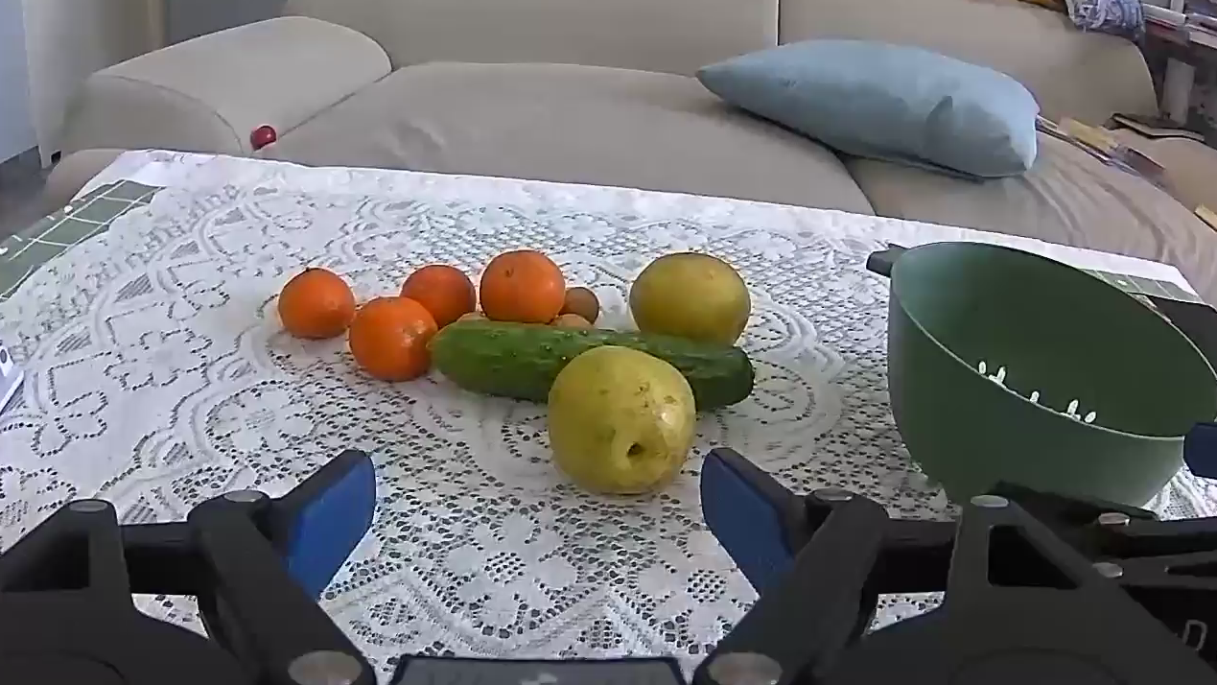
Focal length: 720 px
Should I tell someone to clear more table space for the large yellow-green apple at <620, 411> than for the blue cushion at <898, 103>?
No.
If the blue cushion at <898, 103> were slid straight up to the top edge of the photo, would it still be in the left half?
No.
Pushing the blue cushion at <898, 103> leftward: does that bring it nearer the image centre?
Yes.
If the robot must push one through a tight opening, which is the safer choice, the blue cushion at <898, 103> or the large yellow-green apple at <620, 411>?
The large yellow-green apple.
